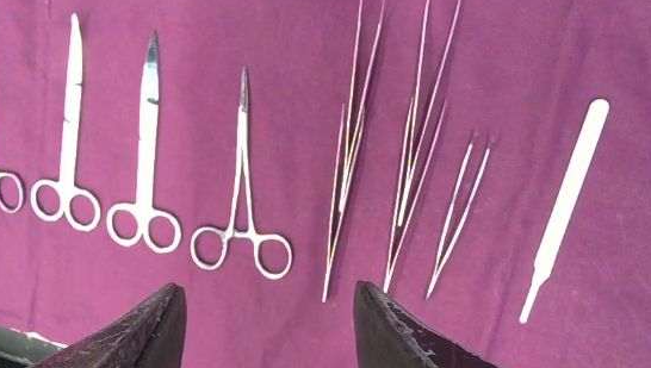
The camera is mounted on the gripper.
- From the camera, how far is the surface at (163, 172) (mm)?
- 318 mm
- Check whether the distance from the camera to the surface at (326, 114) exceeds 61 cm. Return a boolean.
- False
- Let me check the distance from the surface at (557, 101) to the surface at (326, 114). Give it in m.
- 0.119 m
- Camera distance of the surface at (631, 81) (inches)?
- 10.6 in
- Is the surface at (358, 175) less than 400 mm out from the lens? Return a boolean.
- True
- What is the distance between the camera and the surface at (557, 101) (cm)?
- 27.5 cm
